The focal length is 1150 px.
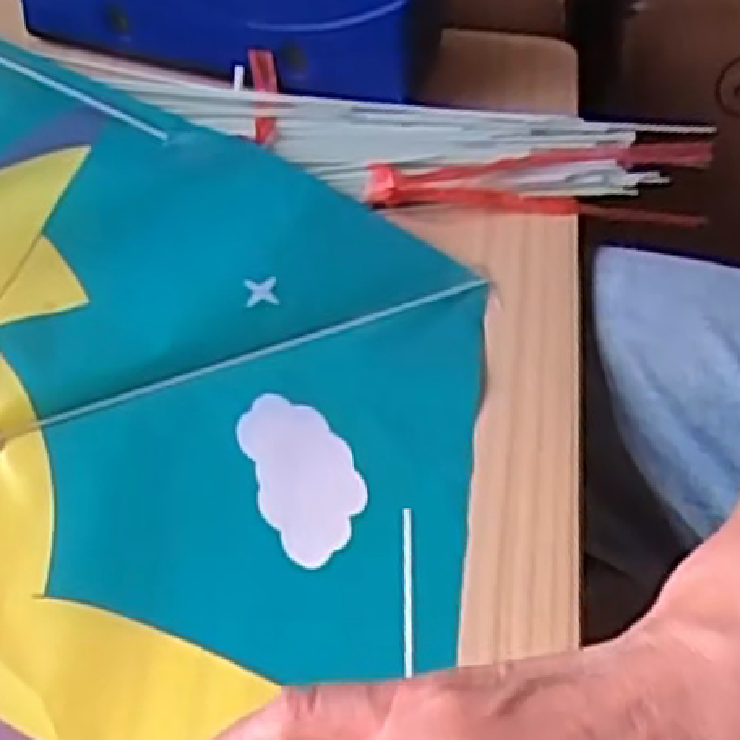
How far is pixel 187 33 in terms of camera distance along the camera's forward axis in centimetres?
55.9

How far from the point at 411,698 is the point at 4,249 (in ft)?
0.977

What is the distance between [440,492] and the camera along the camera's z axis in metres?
0.425

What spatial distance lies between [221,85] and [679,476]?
0.287 meters

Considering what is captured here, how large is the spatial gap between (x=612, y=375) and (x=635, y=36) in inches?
9.93

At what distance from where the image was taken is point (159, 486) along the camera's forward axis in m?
0.423

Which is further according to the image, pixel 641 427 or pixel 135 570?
pixel 641 427

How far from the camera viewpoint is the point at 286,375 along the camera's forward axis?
17.80 inches

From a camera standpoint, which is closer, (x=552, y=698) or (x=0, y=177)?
(x=552, y=698)

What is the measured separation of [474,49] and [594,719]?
42.4 cm

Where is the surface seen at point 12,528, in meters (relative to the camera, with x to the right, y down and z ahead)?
(-0.125, 0.055, 0.405)

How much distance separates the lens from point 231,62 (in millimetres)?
559

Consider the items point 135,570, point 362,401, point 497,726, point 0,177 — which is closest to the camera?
point 497,726

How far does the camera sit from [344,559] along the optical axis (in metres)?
0.408

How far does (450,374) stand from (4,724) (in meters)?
0.205

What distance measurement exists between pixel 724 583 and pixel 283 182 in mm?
300

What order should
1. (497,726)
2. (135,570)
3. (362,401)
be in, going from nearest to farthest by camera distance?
(497,726) < (135,570) < (362,401)

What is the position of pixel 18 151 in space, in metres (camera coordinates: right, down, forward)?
(-0.159, -0.099, 0.516)

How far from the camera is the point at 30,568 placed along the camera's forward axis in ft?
1.298

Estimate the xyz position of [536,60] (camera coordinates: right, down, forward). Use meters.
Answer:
(0.088, -0.163, 0.599)

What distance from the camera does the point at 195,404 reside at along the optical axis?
1.460ft

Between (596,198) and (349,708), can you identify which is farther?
(596,198)

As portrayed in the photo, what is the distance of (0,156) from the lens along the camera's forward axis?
1.690 ft
